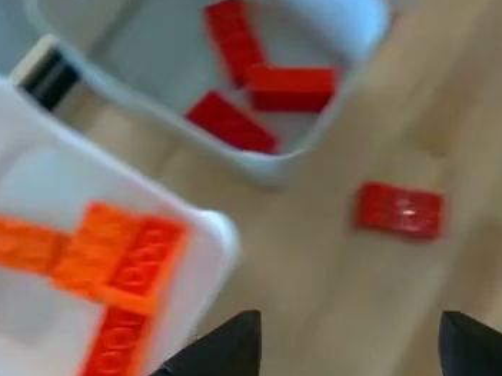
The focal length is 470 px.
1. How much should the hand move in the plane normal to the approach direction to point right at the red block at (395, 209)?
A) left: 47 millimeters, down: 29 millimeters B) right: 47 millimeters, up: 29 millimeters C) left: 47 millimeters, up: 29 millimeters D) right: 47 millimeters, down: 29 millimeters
D) right: 47 millimeters, down: 29 millimeters
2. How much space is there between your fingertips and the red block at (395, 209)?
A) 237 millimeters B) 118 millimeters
A) 237 millimeters
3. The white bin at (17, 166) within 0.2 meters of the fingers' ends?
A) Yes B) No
B) No
